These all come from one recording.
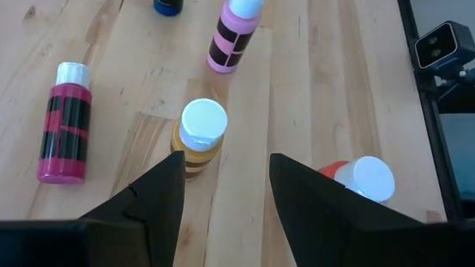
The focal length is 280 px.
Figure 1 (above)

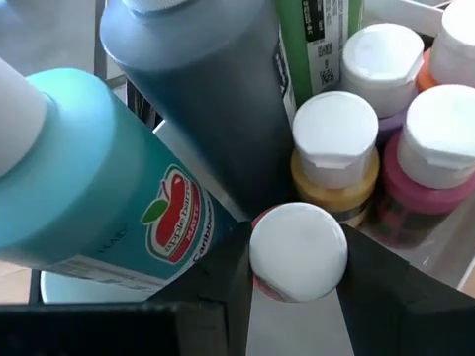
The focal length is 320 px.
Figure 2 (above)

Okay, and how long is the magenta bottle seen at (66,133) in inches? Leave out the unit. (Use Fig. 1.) 4.0
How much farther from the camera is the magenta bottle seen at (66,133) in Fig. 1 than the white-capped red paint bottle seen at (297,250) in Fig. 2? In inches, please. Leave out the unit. 4.8
